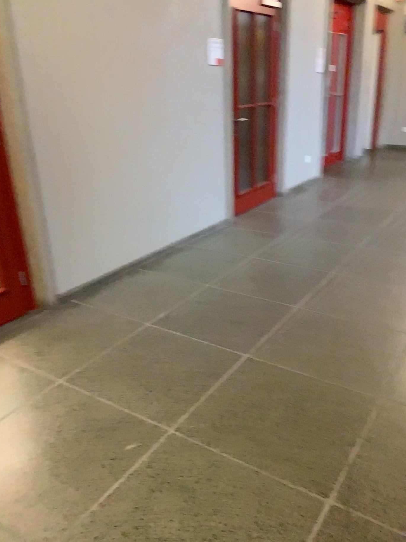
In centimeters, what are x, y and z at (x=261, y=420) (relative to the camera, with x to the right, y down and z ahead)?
(25, 64, 202)

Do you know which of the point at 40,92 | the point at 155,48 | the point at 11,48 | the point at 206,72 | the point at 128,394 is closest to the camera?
the point at 128,394

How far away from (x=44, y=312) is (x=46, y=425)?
3.75 feet

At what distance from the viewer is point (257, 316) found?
291cm

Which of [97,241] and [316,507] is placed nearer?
[316,507]

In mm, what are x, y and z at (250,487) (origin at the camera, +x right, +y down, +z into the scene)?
(170, 777, 1697)

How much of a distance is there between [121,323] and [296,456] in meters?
1.42

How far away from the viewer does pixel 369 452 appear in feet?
6.03

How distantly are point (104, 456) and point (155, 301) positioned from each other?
141cm

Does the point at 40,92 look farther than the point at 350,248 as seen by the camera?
No

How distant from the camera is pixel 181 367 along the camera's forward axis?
7.95ft

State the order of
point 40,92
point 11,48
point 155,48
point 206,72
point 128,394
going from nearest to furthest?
point 128,394 → point 11,48 → point 40,92 → point 155,48 → point 206,72

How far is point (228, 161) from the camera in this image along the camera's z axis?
4.91 meters

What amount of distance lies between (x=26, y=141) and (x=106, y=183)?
2.47 ft

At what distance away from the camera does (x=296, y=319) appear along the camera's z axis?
2.87 m

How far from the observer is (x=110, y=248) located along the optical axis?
361 cm

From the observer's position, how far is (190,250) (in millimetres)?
4111

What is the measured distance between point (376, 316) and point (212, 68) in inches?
111

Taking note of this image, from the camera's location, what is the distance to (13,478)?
5.80 ft

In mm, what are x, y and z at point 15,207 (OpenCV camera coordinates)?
(-1147, -385, 2871)

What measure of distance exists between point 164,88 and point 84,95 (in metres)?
0.91

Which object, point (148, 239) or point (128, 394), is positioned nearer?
point (128, 394)

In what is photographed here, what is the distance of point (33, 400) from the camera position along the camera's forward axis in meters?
2.20
